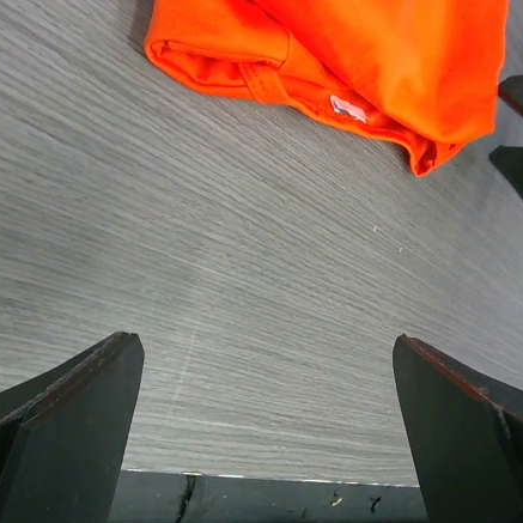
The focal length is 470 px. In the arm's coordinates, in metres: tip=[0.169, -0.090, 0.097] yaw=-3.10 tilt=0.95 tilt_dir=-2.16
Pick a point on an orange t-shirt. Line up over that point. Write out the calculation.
Orange t-shirt: at (402, 72)
Where the gripper would land: (145, 304)
Error right in the picture ≈ 0.129 m
Error up in the picture ≈ 0.116 m
Picture right, in the arm's axes = (cos(yaw), sin(yaw)) = (cos(-3.10), sin(-3.10)) = (-0.999, -0.042)
Picture up, in the arm's axes = (-sin(yaw), cos(yaw)) = (0.042, -0.999)
Move = error right × picture right + error up × picture up = 0.129 × (-0.999, -0.042) + 0.116 × (0.042, -0.999) = (-0.124, -0.121) m
Target = tip + move = (0.169, -0.090) + (-0.124, -0.121) = (0.045, -0.211) m
Distance to move = √((-0.124)² + (-0.121)²) = 0.173 m
Lined up already (within 0.02 m)? 0.173 ≥ 0.02, so no
